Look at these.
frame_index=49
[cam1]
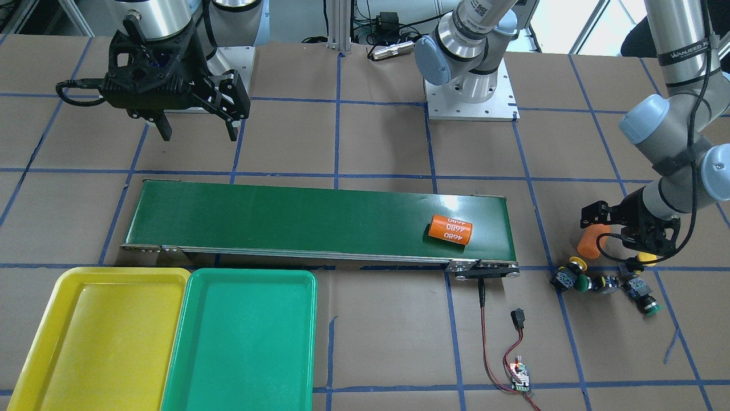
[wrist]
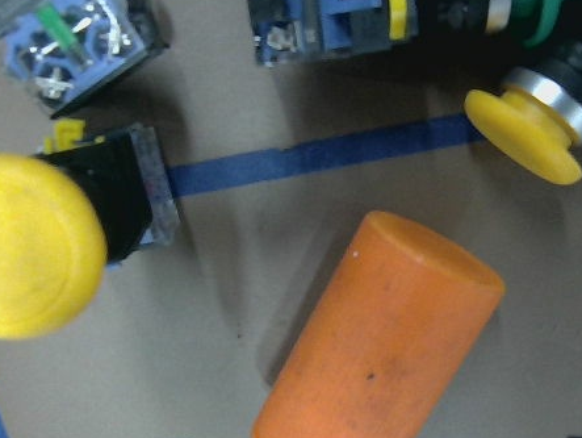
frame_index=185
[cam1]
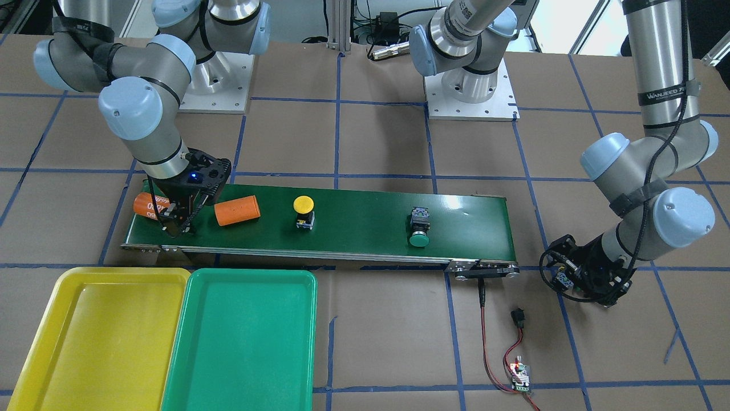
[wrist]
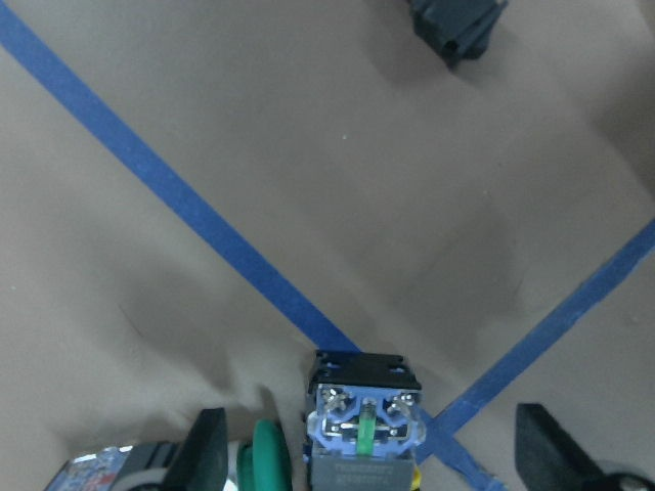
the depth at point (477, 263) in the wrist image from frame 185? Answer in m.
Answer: Roughly 0.171 m.
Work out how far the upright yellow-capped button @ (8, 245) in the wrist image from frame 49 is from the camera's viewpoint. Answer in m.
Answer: I'd estimate 0.120 m.
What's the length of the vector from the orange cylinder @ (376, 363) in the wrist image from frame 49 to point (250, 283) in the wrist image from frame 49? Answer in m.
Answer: Estimated: 0.058 m.
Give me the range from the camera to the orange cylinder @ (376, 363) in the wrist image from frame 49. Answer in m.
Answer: 0.164 m or so.
